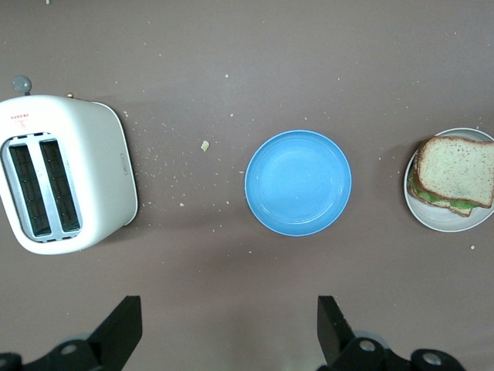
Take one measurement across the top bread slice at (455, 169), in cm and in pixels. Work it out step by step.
Real size ≈ 10.7 cm
Edges: (451, 198), (461, 137)
Size in pixels = √((461 − 451)² + (198 − 137)²) = 62 px
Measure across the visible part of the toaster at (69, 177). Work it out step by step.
Real size ≈ 21.4 cm
Edges: (69, 98), (69, 252)
Size in pixels = 252 − 98 = 154 px
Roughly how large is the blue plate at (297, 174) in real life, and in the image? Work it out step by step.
Real size ≈ 19.9 cm
Edges: (297, 130), (297, 236)
Size in pixels = 236 − 130 = 106 px
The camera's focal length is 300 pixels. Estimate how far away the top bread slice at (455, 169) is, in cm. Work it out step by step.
Depth = focal length × real size / size in pixels = 300 × 10.7 / 62 = 51.8 cm
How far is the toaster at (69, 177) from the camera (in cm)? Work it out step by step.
Depth = focal length × real size / size in pixels = 300 × 21.4 / 154 = 41.7 cm
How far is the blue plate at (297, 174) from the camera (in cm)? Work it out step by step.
Depth = focal length × real size / size in pixels = 300 × 19.9 / 106 = 56.3 cm
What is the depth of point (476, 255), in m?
0.61
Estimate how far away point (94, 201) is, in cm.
41.5
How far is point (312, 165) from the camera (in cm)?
56.5
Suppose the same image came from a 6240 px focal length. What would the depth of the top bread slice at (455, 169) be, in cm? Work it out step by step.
Depth = focal length × real size / size in pixels = 6240 × 10.7 / 62 = 1076.9 cm
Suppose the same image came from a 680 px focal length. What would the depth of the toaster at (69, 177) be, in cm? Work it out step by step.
Depth = focal length × real size / size in pixels = 680 × 21.4 / 154 = 94.5 cm
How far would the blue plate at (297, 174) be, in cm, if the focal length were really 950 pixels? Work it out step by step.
Depth = focal length × real size / size in pixels = 950 × 19.9 / 106 = 178.3 cm
